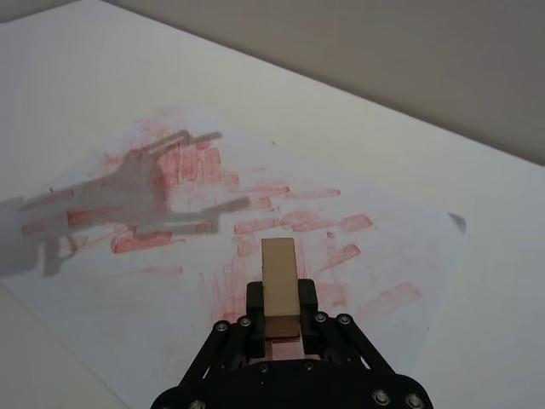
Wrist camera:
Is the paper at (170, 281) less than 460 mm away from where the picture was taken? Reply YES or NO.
YES.
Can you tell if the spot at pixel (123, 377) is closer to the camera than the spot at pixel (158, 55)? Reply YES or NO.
YES.
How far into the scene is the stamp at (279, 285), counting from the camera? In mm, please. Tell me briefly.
Looks like 165 mm.
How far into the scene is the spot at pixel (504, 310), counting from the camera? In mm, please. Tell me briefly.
Close to 191 mm.
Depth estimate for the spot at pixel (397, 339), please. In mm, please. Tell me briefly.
Maybe 185 mm.
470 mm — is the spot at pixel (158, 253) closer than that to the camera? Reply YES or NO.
YES.
